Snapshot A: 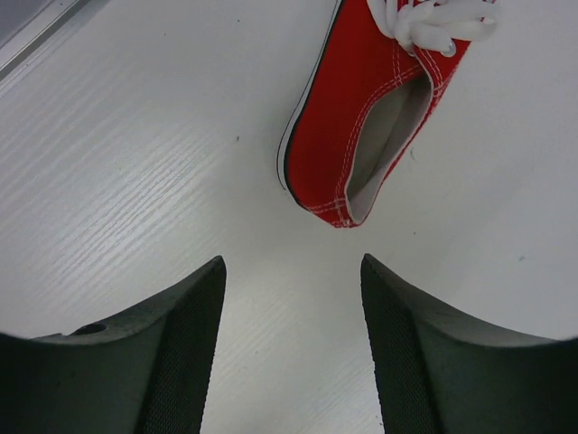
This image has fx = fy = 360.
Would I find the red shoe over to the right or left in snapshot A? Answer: right
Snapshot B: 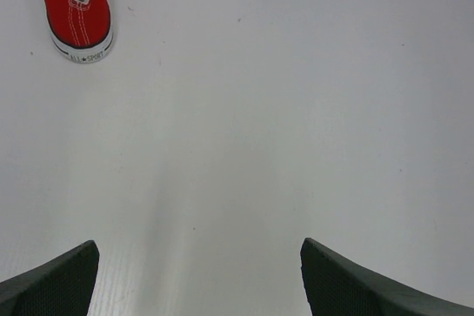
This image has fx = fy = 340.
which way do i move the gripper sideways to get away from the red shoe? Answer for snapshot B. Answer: right
